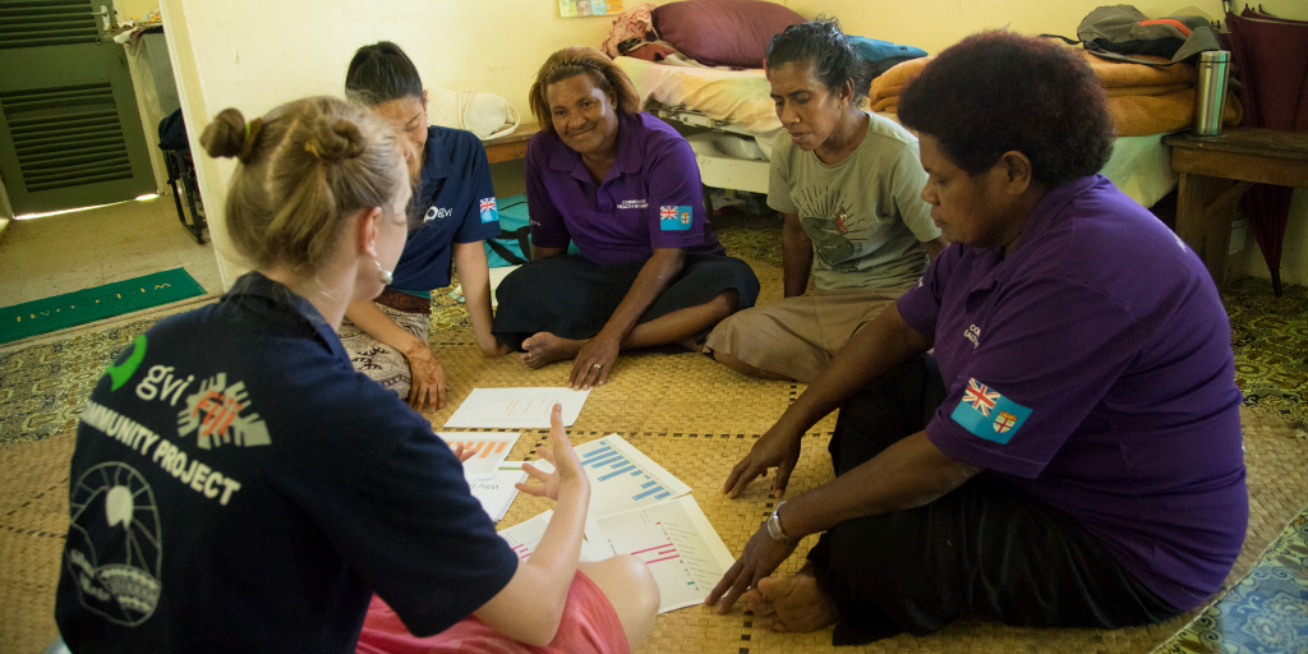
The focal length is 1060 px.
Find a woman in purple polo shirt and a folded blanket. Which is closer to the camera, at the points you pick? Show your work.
Woman in purple polo shirt: at (1013, 392), depth ≈ 137.1 cm
Folded blanket: at (1120, 83), depth ≈ 246.9 cm
Depths: 137.1 < 246.9
Answer: woman in purple polo shirt
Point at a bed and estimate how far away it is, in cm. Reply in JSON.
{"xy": [760, 127], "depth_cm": 309.2}
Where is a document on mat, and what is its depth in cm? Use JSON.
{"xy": [516, 409], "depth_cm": 231.0}
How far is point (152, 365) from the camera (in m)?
1.148
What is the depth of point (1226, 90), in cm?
247.2
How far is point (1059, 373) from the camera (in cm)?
134.9
